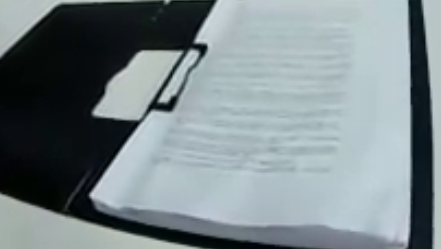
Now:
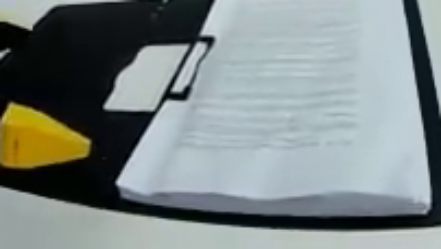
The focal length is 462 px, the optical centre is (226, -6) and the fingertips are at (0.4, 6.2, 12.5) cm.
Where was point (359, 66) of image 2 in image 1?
[350, 84]
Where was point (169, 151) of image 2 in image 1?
[146, 166]
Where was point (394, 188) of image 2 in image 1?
[369, 223]
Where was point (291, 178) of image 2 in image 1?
[264, 203]
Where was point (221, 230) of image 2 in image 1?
out of view
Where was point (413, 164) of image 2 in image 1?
[394, 197]
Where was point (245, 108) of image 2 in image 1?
[228, 124]
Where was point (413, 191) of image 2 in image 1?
[390, 227]
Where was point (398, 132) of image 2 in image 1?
[382, 159]
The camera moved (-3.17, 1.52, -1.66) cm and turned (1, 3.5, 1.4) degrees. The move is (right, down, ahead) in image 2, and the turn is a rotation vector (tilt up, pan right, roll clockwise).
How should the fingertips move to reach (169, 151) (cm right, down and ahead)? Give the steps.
Same point in image 1: (146, 166)
Lens distortion: noticeable, but triangulation still works here
With the camera's turn undone = (146, 166) rotated by (-1, -3.5, -1.4) degrees = (120, 180)
Parallax in x = 120 − 169 = -49 px
Pixels from centre = 120 − 226 = -106 px
Depth = (focal length × move right − pixels from centre × move ahead) / parallax = (462 × (-3.17) − (-106) × (-1.66)) / (-49) = (-1464.54 − 175.96) / (-49) = -1640.5 / (-49) = 33.5 cm
Right of the camera ≈ -4.3 cm
Down from the camera ≈ 11.9 cm
From the fingertips = (right, down, depth) − fingertips = (-4.3, 11.9, 33.5) − (0.4, 6.2, 12.5) = (-4.7, 5.7, 21.0) cm
Between the fingers? no
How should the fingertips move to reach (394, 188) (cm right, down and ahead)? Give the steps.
Same point in image 1: (369, 223)
Lens distortion: noticeable, but triangulation still works here
With the camera's turn undone = (369, 223) rotated by (-1, -3.5, -1.4) degrees = (345, 226)
Parallax in x = 345 − 394 = -49 px
Pixels from centre = 345 − 226 = 119 px
Depth = (focal length × move right − pixels from centre × move ahead) / parallax = (462 × (-3.17) − 119 × (-1.66)) / (-49) = (-1464.54 − (-197.54)) / (-49) = -1267 / (-49) = 25.9 cm
Right of the camera ≈ 10.6 cm
Down from the camera ≈ 12.2 cm
From the fingertips = (right, down, depth) − fingertips = (10.6, 12.2, 25.9) − (0.4, 6.2, 12.5) = (10.2, 6.0, 13.4) cm
Between the fingers? no
